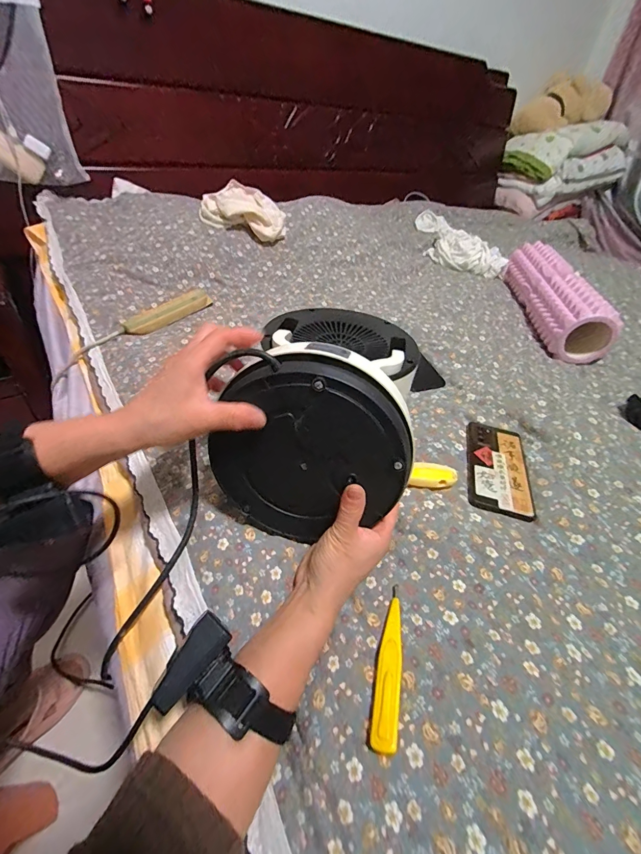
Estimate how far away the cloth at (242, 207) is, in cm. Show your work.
Endpoints: (200, 200), (286, 228)
True size ≈ 22.0 cm
Size in the image = sqrt((286 - 200)^2 + (228 - 200)^2) = 90 px
Focal length ≈ 360 px
Depth = focal length * true size / size in the image = 360 * 22.0 / 90 = 88.0 cm
